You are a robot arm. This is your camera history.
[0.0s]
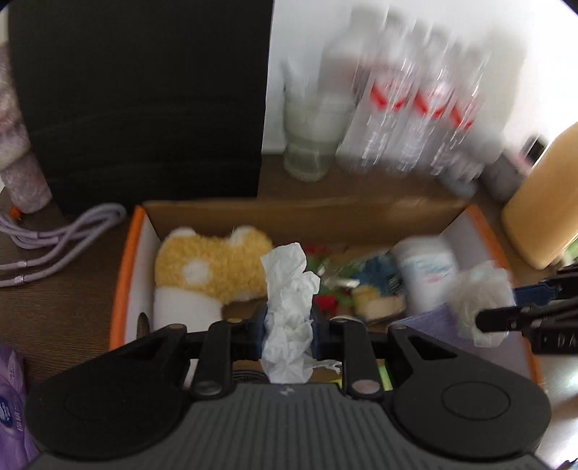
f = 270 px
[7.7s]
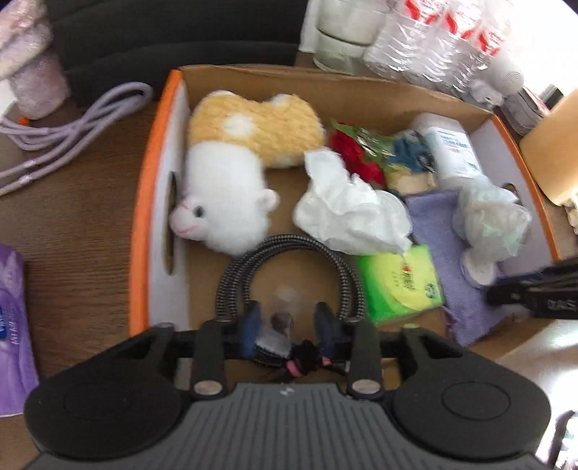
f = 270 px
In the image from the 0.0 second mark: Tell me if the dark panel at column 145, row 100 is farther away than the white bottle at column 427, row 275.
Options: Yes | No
No
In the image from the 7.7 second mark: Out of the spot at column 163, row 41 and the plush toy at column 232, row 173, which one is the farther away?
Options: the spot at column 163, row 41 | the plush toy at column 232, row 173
the spot at column 163, row 41
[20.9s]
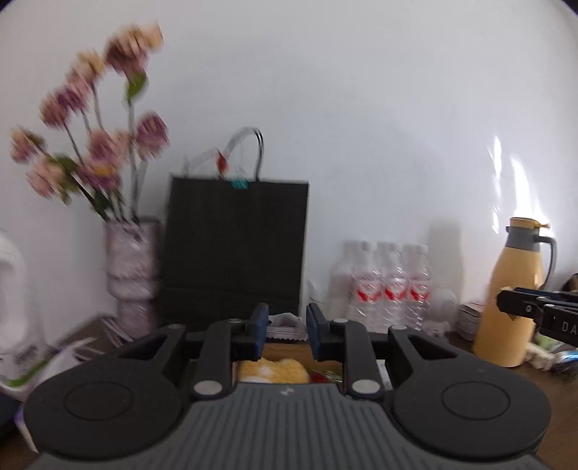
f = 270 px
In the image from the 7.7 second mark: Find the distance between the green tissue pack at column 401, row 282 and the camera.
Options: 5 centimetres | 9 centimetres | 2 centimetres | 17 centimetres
17 centimetres
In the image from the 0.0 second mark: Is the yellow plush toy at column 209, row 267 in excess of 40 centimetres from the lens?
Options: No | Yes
No
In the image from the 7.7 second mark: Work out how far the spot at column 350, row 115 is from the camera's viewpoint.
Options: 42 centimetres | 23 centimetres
23 centimetres
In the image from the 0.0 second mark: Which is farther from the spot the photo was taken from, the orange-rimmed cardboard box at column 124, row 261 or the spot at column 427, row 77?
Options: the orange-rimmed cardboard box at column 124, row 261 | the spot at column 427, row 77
the spot at column 427, row 77
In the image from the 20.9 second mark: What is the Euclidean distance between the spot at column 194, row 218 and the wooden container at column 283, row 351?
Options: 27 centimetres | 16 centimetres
27 centimetres
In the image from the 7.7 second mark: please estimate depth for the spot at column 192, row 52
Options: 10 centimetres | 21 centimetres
21 centimetres
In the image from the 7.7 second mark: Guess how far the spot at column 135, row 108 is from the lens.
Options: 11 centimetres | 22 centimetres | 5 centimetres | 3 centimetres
22 centimetres
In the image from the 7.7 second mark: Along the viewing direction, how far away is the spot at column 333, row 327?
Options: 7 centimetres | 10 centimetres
10 centimetres
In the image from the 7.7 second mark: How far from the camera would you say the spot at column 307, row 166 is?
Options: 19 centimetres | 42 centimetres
19 centimetres
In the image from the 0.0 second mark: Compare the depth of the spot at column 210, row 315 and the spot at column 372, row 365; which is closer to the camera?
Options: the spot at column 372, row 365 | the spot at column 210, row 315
the spot at column 372, row 365
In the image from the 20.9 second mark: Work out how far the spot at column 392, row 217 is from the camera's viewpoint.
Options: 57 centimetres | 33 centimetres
57 centimetres
